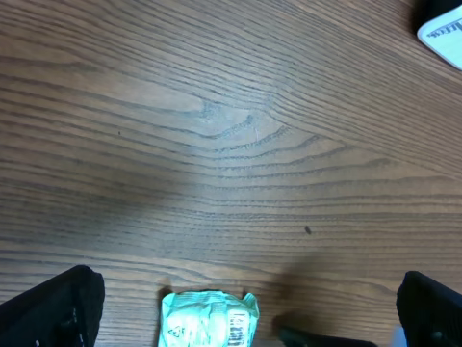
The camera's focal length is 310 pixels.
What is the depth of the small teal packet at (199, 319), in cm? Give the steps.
Physical span ~ 7.6 cm
Edges: (161, 319), (258, 319)
Span in the image = 258 - 161 = 97 px
Distance = focal length * physical span / span in the image = 310 * 7.6 / 97 = 24.3 cm
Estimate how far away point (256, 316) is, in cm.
25.3
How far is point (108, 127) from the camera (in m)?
0.209
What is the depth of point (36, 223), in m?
0.204
